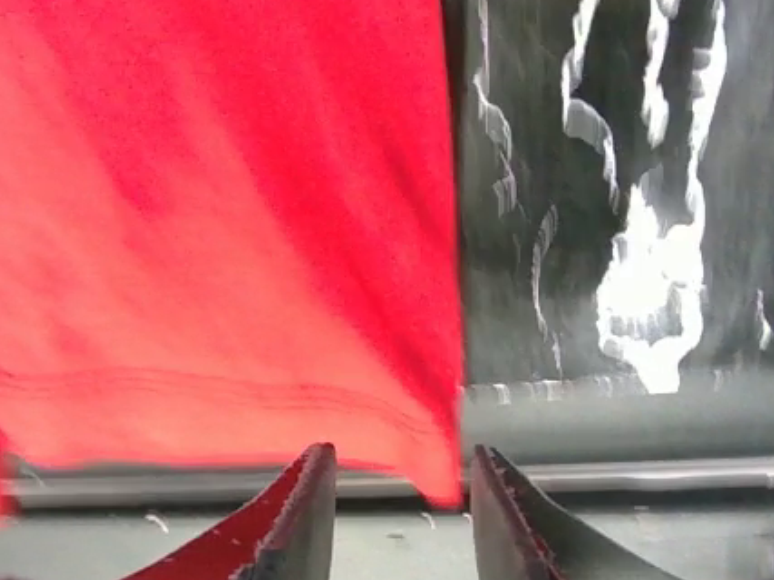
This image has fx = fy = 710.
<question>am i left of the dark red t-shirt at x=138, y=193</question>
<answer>No</answer>
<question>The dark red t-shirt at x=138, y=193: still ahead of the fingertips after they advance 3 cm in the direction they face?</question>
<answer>Yes</answer>
